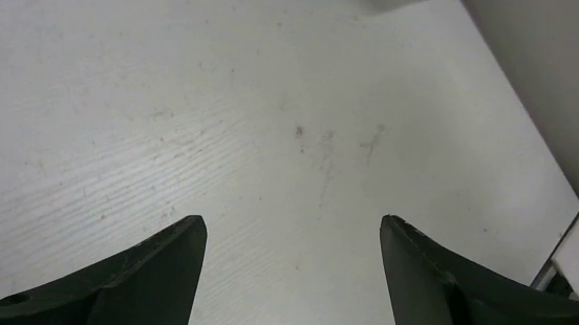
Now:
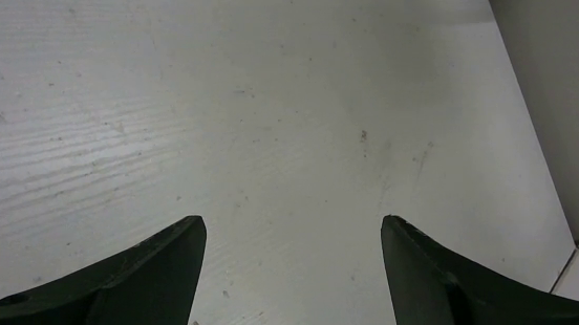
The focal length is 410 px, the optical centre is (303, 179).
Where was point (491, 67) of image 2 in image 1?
[453, 39]
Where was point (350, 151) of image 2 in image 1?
[285, 148]
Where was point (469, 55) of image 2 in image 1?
[423, 32]
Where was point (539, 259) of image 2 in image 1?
[534, 224]
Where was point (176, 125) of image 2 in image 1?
[95, 153]
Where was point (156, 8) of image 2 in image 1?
[67, 55]
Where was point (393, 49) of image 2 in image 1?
[328, 43]
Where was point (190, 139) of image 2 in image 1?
[110, 163]
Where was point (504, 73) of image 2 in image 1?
[470, 43]
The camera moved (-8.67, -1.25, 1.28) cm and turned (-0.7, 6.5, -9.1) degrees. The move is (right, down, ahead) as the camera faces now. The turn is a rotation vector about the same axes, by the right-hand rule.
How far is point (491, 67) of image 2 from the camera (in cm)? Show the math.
Same point in image 1: (453, 39)
Lens distortion: small
Corrected for the turn = (453, 39) rotated by (0.7, -6.5, 9.1) degrees = (422, 60)
Parallax in x = 422 − 491 = -69 px
Pixels from centre = 422 − 303 = 119 px
Depth = (focal length × move right − pixels from centre × move ahead) / parallax = (410 × (-8.67) − 119 × 1.28) / (-69) = (-3554.7 − 152.32) / (-69) = -3707.02 / (-69) = 53.7 cm
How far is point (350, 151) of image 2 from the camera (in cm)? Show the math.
Same point in image 1: (285, 148)
Lens distortion: small
Corrected for the turn = (285, 148) rotated by (0.7, -6.5, 9.1) degrees = (244, 136)
Parallax in x = 244 − 350 = -106 px
Pixels from centre = 244 − 303 = -59 px
Depth = (focal length × move right − pixels from centre × move ahead) / parallax = (410 × (-8.67) − (-59) × 1.28) / (-106) = (-3554.7 − (-75.52)) / (-106) = -3479.18 / (-106) = 32.8 cm
